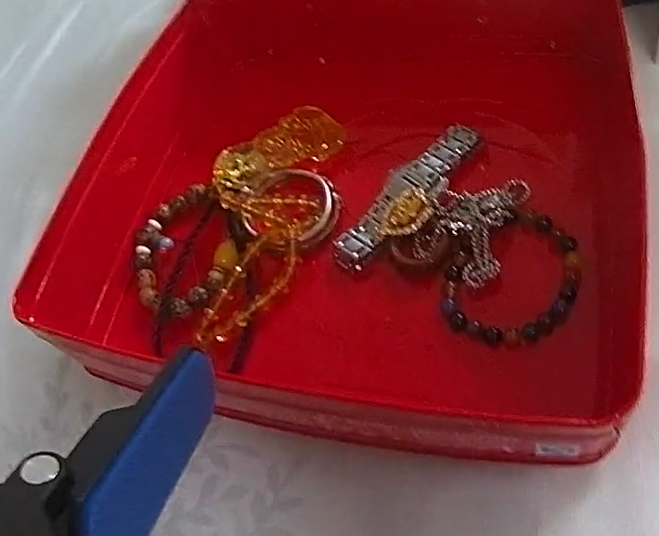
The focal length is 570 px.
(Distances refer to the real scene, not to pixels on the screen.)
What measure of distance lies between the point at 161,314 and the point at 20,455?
12.0 centimetres

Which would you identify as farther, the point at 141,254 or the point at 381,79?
the point at 381,79

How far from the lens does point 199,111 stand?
0.344 meters

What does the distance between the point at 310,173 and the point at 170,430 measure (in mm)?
205

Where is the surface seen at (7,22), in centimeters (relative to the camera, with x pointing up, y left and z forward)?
(49.9, 75.1, 104.8)

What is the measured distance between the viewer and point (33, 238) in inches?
13.66

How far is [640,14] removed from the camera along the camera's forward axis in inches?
11.37

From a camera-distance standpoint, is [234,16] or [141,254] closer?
[141,254]

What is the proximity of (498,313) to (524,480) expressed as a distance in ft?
0.235

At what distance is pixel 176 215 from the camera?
0.308 m

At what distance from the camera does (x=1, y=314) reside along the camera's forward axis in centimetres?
32.3

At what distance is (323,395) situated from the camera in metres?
0.166

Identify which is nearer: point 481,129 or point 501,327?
point 501,327

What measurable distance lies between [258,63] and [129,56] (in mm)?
137

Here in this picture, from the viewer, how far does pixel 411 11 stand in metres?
0.295

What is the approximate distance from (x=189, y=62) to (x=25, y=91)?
0.783ft

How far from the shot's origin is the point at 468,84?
30.0cm

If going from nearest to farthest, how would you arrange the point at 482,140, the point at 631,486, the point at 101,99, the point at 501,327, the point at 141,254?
1. the point at 631,486
2. the point at 501,327
3. the point at 482,140
4. the point at 141,254
5. the point at 101,99

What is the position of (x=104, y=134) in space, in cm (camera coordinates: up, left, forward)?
(6.4, 11.9, 27.4)

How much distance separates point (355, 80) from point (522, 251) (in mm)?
153

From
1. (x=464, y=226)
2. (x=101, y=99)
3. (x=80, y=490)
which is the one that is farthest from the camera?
(x=101, y=99)

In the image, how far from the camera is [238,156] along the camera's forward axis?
296 millimetres

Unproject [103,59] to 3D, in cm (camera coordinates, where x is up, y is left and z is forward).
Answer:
(16.5, 19.8, 43.4)
